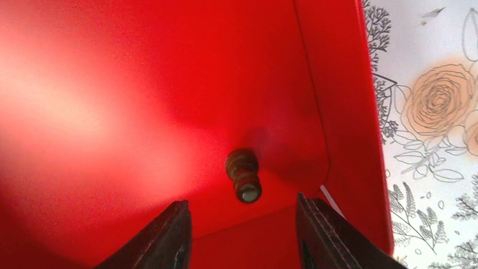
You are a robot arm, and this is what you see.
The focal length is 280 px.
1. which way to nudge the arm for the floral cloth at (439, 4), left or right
Right.
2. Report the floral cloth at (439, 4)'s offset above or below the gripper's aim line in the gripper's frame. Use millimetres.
Up 65 mm.
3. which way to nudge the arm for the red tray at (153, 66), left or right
Left.
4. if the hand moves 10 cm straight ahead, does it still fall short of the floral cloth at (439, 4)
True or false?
False.
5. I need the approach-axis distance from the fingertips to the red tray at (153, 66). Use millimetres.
Approximately 39 mm.
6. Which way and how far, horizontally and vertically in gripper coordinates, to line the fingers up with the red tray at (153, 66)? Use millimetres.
Left 40 mm, up 42 mm.
